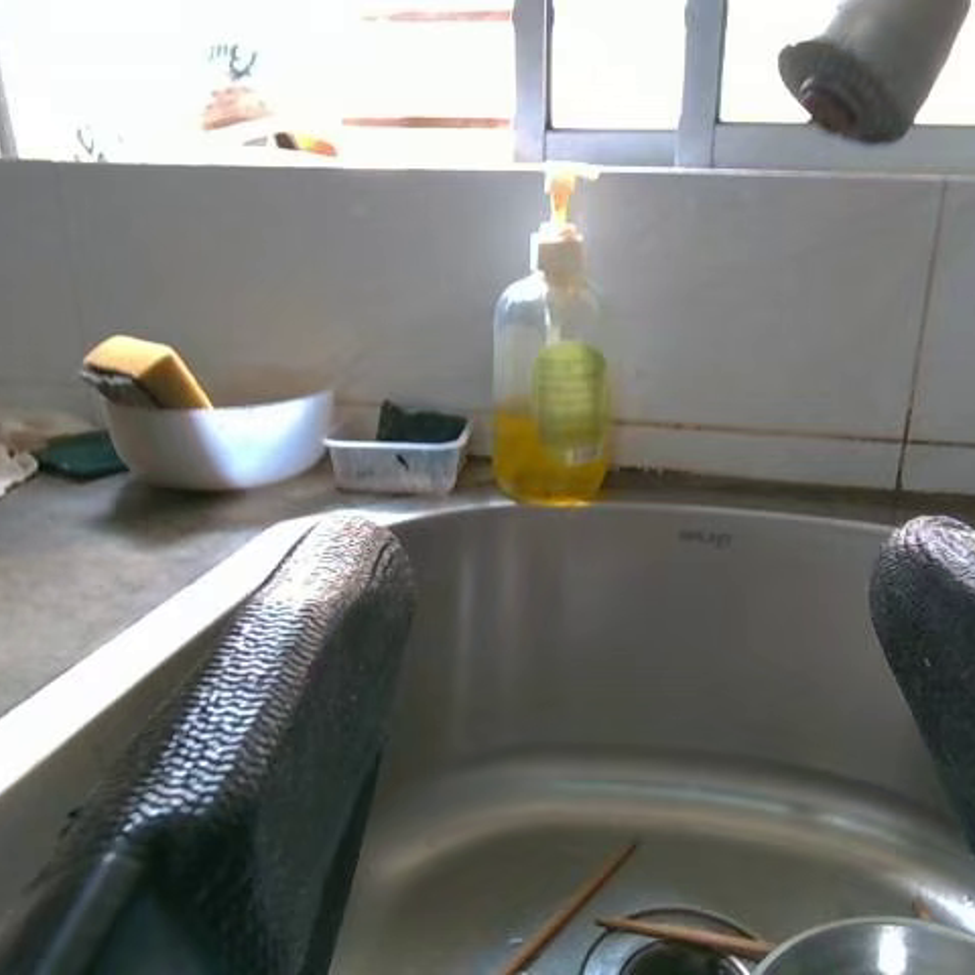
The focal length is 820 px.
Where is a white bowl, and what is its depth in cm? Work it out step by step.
Position in the image: (226, 447)
Opposite edges: (116, 447), (323, 438)
Size in pixels = sqrt((323 - 116)^2 + (447 - 438)^2) = 207 px
Actual size ≈ 11.9 cm
Depth = focal length * actual size / size in pixels = 820 * 11.9 / 207 = 47.1 cm
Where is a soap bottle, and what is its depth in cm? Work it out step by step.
Position in the image: (551, 366)
Opposite edges: (552, 171), (552, 504)
Size in pixels = 504 - 171 = 333 px
Actual size ≈ 19.2 cm
Depth = focal length * actual size / size in pixels = 820 * 19.2 / 333 = 47.3 cm
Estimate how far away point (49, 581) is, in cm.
37.1
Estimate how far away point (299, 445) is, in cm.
49.3
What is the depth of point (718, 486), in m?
0.53
